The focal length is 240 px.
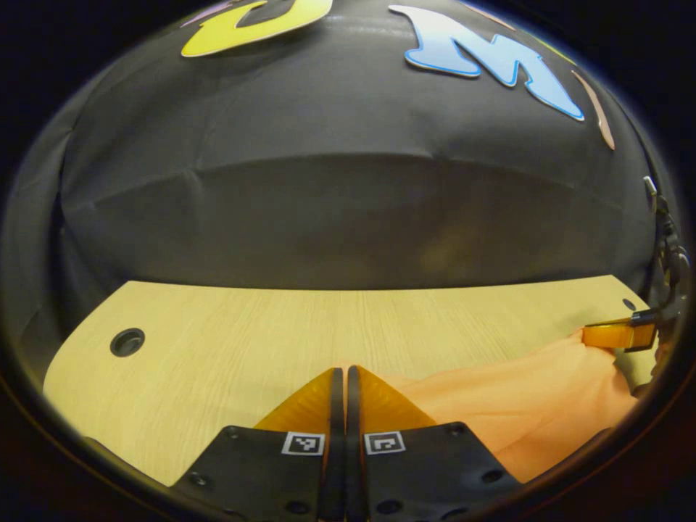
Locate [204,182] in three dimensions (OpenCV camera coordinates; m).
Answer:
(-0.194, -0.123, 0.254)

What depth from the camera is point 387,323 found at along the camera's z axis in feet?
0.784

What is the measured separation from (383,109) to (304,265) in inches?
9.89

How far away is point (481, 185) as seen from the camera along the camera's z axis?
257mm

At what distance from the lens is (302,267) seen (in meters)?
0.302

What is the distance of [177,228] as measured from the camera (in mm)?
277

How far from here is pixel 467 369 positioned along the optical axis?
16.8cm

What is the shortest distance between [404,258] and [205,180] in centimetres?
29.5

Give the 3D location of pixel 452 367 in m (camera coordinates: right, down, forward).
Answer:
(0.094, 0.108, 0.172)

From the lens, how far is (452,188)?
0.261 meters

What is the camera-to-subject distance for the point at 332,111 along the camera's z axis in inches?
8.89

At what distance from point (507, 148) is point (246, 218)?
0.378 m

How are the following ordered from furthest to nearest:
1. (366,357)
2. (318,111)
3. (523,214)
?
(523,214)
(318,111)
(366,357)

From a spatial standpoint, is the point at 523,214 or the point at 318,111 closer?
the point at 318,111

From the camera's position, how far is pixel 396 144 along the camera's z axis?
24.2 centimetres

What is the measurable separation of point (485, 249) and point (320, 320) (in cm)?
25.2

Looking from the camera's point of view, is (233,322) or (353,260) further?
(353,260)

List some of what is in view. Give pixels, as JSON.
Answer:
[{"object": "shirt", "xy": [532, 406]}]
